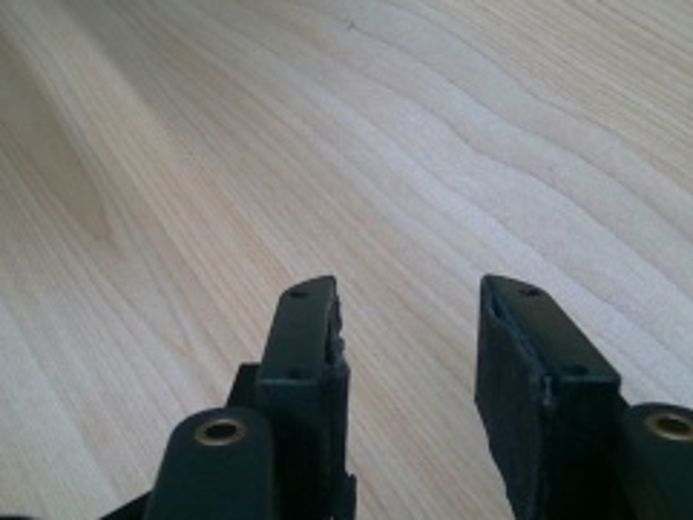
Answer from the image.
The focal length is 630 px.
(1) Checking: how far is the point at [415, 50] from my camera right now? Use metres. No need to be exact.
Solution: 0.22 metres
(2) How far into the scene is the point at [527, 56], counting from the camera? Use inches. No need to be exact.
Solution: 8 inches
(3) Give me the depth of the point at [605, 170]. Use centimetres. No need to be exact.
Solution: 19 centimetres
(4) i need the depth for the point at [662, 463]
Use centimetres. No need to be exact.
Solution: 6 centimetres
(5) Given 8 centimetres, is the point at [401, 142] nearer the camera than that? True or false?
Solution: False
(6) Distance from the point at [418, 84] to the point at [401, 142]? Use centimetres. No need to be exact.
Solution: 2 centimetres
